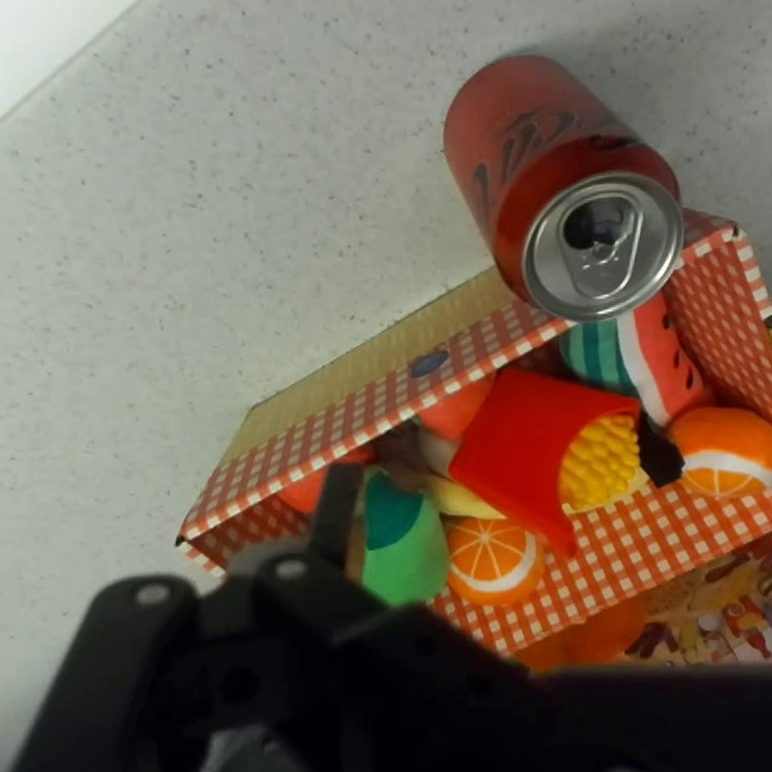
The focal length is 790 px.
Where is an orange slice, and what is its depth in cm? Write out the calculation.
Position in the image: (494, 549)
Edge pixels: (451, 561), (543, 561)
Span in the image = 543 - 451 = 92 px
Real span: about 4.8 cm
Distance from the camera = focal length * real span / span in the image = 790 * 4.8 / 92 = 41.2 cm
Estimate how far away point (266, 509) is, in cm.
39.9
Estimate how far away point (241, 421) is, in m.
0.43
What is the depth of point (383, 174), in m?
0.36
